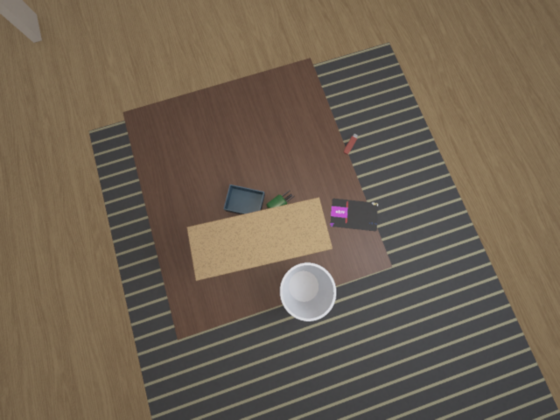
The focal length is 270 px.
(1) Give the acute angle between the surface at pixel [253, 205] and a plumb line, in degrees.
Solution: 90
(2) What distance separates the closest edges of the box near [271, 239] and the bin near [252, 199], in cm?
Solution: 1.0
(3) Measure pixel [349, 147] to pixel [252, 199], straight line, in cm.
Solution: 21.2
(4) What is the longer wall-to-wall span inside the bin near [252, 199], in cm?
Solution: 6.1
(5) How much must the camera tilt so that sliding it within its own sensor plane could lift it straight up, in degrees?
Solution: 80
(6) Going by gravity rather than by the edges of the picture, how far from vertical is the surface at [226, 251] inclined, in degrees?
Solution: 90
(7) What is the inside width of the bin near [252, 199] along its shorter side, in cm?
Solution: 4.4
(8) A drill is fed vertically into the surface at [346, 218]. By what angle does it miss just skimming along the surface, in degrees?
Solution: 90
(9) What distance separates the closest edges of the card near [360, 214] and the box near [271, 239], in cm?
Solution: 3.3
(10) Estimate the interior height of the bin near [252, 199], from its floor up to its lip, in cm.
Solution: 2.2
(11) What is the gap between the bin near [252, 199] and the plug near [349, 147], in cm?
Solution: 17.3
